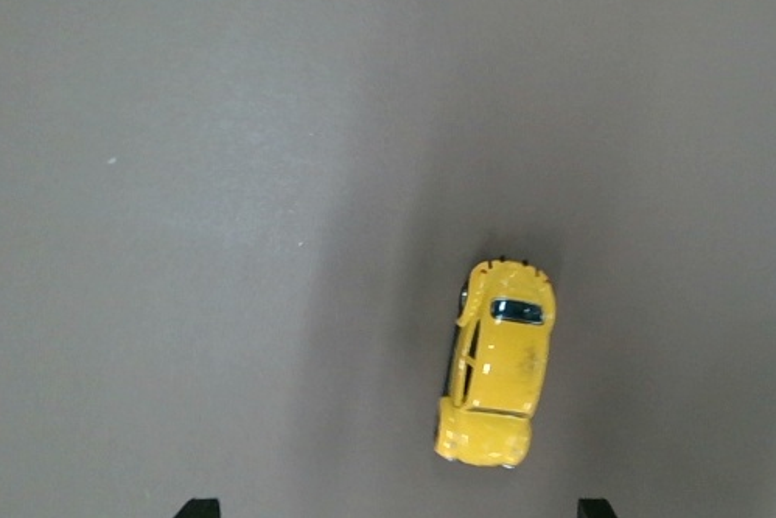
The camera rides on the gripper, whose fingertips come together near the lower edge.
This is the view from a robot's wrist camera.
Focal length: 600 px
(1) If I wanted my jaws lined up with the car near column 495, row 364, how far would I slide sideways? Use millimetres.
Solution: 36 millimetres right
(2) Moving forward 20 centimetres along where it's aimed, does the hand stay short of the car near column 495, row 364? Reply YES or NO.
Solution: NO
